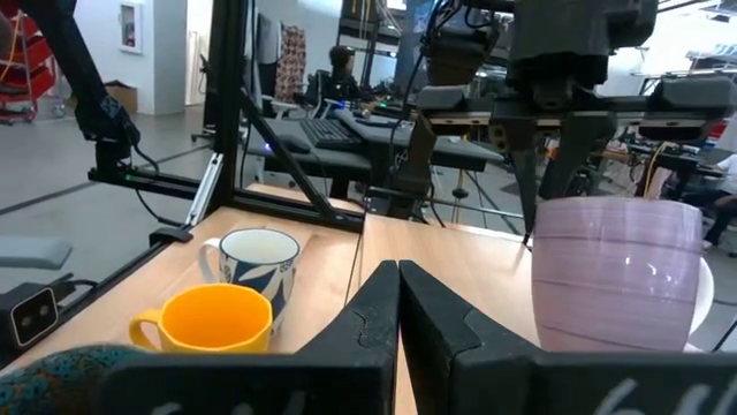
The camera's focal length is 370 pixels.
To grab the white handle at (213, 242), should the gripper head left or right in the camera's view? Answer in JSON.

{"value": "left"}

If the camera turned toward the white handle at (213, 242) and badly overshot, from which edge of the view would the white handle at (213, 242) leave, right or left? Answer in JSON.

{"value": "right"}

